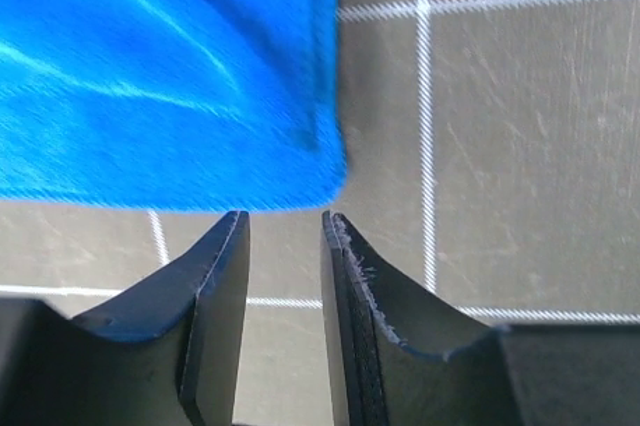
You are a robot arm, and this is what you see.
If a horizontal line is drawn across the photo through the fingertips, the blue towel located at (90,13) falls above it.
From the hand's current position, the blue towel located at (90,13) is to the left.
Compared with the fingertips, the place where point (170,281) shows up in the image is lower.
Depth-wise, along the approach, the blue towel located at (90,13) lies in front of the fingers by 7 centimeters.
